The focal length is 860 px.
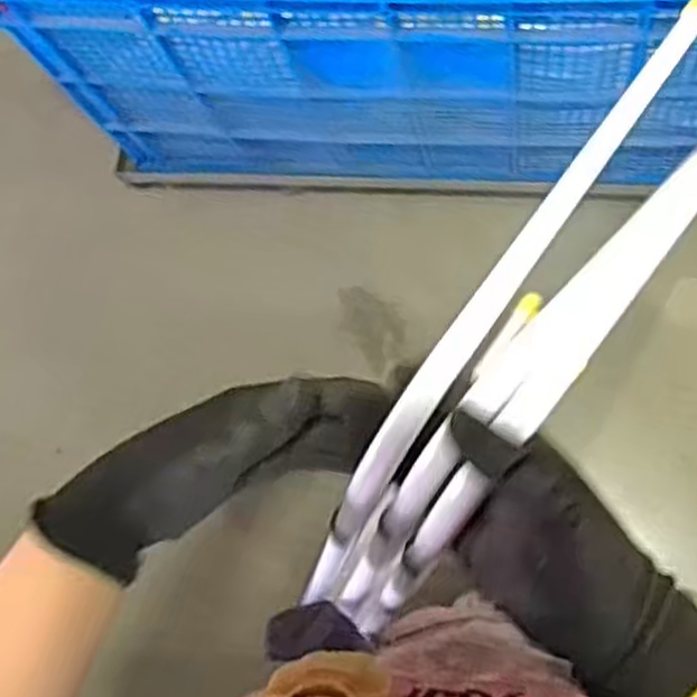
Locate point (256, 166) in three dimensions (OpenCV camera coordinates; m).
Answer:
(-0.152, -0.315, 1.479)

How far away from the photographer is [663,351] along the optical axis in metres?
1.497

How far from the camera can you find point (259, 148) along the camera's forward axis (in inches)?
55.97

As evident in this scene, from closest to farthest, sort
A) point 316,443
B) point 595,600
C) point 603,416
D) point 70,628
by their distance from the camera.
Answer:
point 595,600
point 70,628
point 316,443
point 603,416

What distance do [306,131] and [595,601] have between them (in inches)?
43.33

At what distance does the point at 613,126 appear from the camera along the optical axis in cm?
50.1

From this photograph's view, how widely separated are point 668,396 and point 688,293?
0.188 meters

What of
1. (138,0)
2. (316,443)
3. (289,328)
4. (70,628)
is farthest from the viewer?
(289,328)

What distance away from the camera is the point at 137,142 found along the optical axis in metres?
1.458

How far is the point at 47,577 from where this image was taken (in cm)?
44.1

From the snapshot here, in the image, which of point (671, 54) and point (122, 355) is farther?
point (122, 355)

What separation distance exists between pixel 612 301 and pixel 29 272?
212.3cm

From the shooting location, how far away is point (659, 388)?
59.12 inches

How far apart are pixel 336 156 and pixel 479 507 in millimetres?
1091

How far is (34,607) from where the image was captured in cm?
43.6

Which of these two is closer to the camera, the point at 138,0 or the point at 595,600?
the point at 595,600

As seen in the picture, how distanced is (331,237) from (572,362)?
5.559 ft

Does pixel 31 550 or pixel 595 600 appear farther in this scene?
pixel 31 550

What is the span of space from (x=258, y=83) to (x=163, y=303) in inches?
47.14

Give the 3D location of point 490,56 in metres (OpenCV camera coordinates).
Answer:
(0.181, -0.373, 1.045)

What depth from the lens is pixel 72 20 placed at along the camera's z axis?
1124 millimetres

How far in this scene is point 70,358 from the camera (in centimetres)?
234.4

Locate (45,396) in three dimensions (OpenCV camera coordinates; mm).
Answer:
(-739, 100, 2348)
